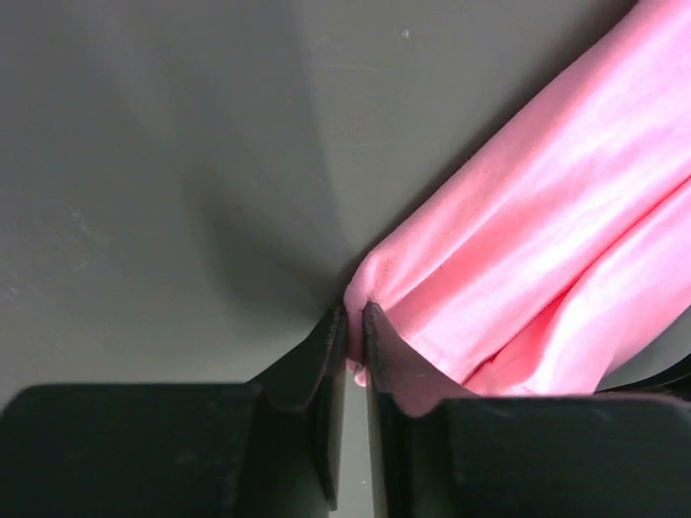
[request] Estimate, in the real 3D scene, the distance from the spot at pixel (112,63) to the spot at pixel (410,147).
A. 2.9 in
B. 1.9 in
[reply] A. 2.9 in
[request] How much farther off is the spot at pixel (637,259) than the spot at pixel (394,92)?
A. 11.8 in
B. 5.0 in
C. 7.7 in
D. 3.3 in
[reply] D. 3.3 in
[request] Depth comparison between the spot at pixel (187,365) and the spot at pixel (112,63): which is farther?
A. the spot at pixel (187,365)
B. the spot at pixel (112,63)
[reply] A. the spot at pixel (187,365)
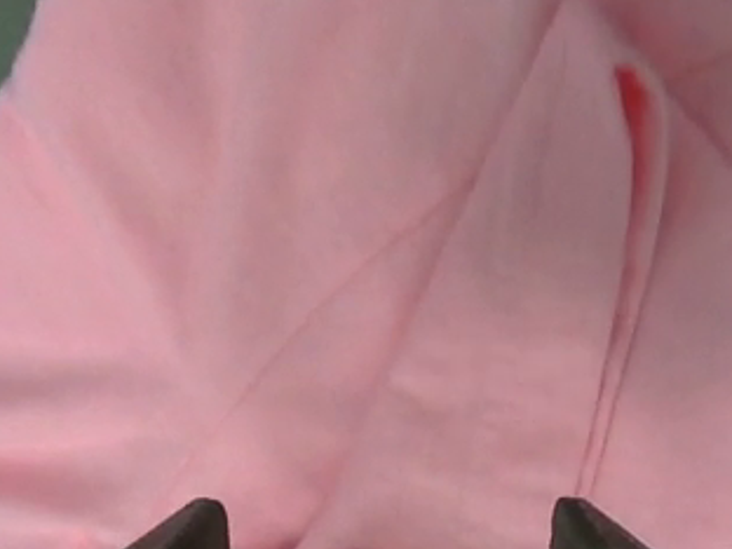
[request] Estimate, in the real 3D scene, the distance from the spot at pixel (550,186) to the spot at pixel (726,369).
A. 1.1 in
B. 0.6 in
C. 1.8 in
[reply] C. 1.8 in
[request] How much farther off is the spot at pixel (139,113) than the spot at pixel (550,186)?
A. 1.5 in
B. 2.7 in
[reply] A. 1.5 in
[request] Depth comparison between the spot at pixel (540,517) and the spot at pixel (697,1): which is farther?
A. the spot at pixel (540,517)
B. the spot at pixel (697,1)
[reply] A. the spot at pixel (540,517)
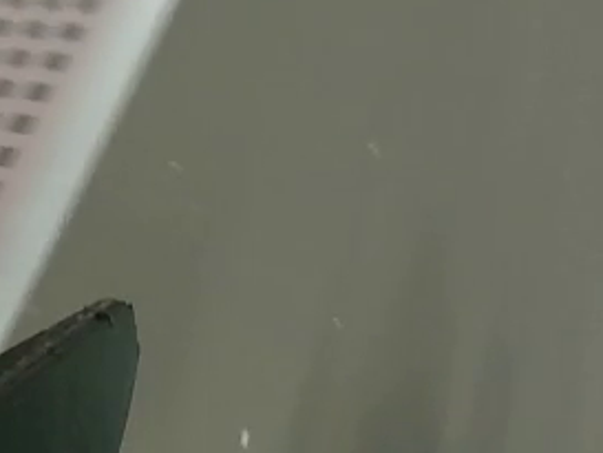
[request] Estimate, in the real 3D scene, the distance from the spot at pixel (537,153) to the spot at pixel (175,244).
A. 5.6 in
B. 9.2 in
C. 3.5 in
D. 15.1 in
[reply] D. 15.1 in
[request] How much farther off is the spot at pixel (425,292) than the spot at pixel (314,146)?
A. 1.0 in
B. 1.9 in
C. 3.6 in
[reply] C. 3.6 in
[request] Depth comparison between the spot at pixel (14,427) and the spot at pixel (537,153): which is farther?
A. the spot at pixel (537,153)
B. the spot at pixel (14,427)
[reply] A. the spot at pixel (537,153)
